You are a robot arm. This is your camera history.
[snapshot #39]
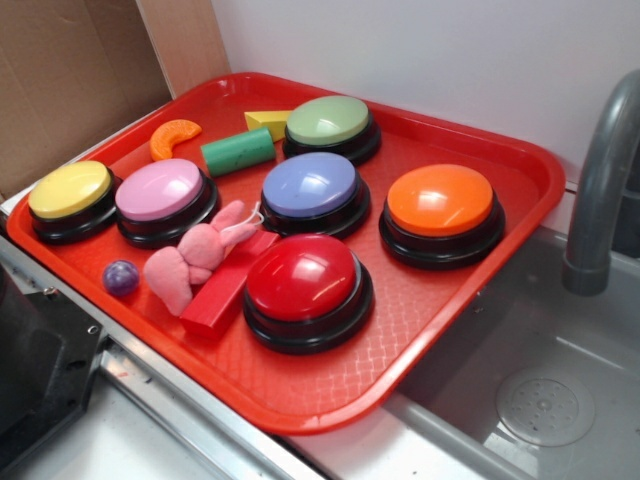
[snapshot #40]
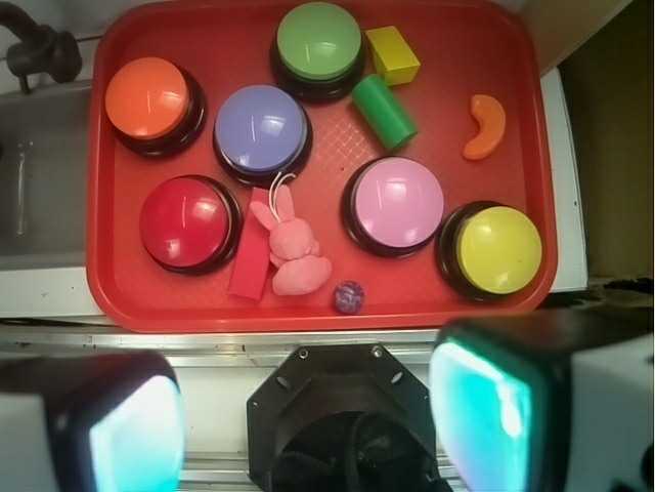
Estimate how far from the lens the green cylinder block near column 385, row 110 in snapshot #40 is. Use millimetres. 280 millimeters
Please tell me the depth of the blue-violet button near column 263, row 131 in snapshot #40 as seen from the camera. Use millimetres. 274 millimeters
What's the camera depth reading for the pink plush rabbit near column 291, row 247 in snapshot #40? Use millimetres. 270 millimeters
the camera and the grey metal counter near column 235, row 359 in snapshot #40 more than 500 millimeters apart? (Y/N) N
